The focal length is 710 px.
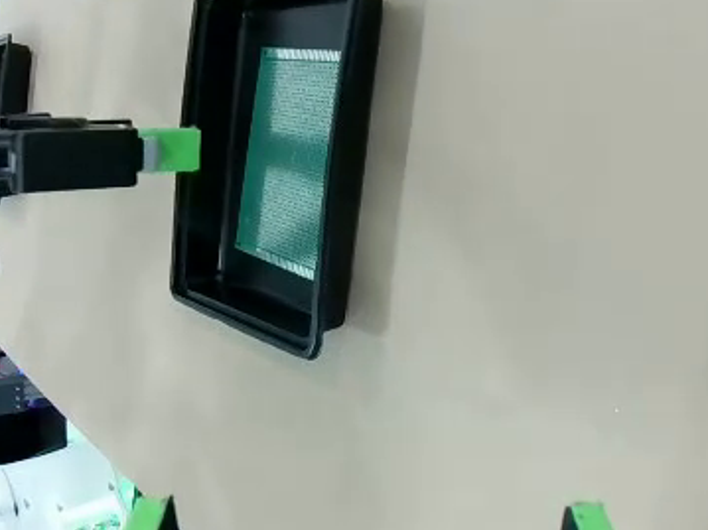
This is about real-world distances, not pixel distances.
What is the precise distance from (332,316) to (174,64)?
0.245 meters

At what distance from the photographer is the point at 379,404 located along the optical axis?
1.122 ft

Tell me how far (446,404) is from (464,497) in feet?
0.143

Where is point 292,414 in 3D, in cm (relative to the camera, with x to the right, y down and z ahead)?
(-3.5, 8.4, 39.1)

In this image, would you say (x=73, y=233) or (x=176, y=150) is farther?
(x=73, y=233)

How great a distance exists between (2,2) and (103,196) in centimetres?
44.2

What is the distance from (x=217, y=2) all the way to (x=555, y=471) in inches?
12.34

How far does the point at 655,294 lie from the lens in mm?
239

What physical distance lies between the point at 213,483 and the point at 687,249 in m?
0.349

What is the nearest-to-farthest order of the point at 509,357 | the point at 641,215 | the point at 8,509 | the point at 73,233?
the point at 641,215 → the point at 509,357 → the point at 73,233 → the point at 8,509

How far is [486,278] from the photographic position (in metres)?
0.294

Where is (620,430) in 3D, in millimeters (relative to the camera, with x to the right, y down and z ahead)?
(101, 62, 250)

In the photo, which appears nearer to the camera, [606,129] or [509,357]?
[606,129]

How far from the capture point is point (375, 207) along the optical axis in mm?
339

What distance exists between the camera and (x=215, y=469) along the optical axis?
1.493 feet

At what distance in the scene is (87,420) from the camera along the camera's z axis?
0.614 metres

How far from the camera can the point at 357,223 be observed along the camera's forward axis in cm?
34.7

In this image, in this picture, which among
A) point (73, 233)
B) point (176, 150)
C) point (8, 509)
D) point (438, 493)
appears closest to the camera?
point (438, 493)

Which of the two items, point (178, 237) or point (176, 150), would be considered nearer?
point (176, 150)

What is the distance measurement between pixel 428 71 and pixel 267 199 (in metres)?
0.129

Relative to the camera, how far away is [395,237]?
33.1cm

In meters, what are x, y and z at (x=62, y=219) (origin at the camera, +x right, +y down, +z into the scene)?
(-0.276, -0.046, 0.633)

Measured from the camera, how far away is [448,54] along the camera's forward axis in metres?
0.303
